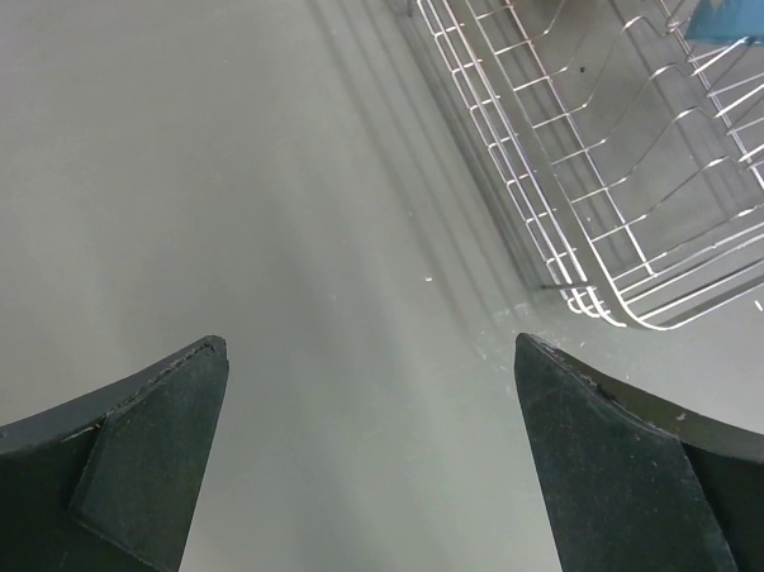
how much distance between gripper fingers and the blue bowl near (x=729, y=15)
Use a full sentence.
=> From the fingertips, the distance to the blue bowl comes to 254 millimetres.
How far ahead of the fingertips, in the direction they point, is the rack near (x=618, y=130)? Use a full sentence.
=> Measured along the approach axis, the fingertips are short of the rack by 254 millimetres.
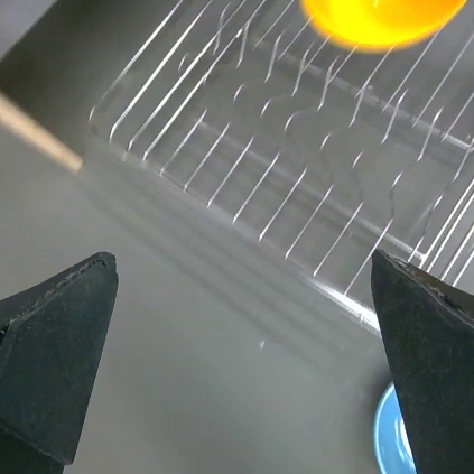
how much distance between gripper fingers and the blue bowl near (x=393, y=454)
Use a full sentence.
=> From the fingertips, the distance to the blue bowl comes to 285 millimetres.
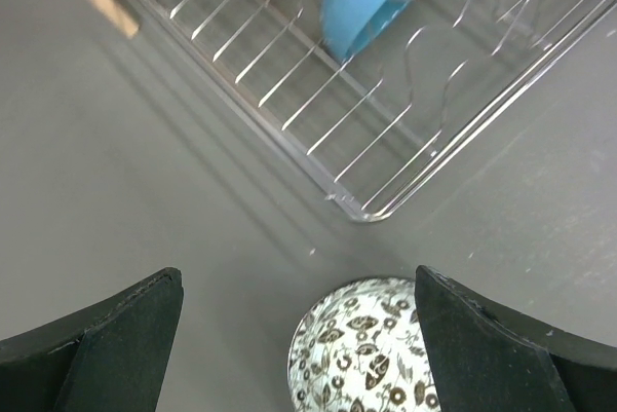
how much distance between gripper fingers and the blue bowl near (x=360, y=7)
Use a full sentence.
=> From the fingertips, the distance to the blue bowl comes to 187 millimetres.
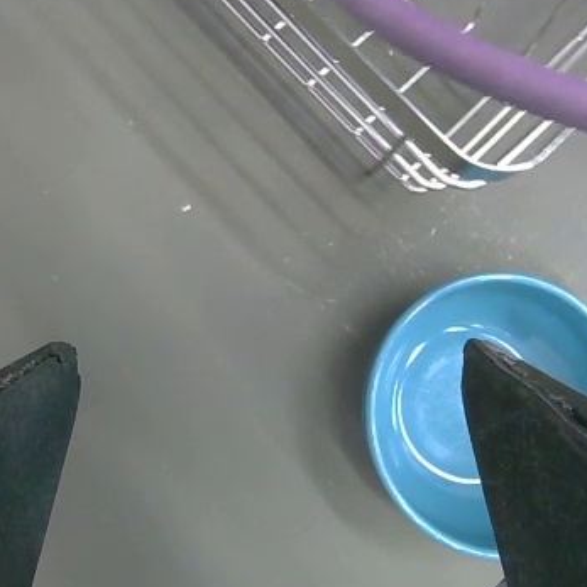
how much distance between gripper fingers and the blue bowl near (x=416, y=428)
Use a full sentence.
=> From the fingertips, the distance to the blue bowl comes to 176 millimetres.
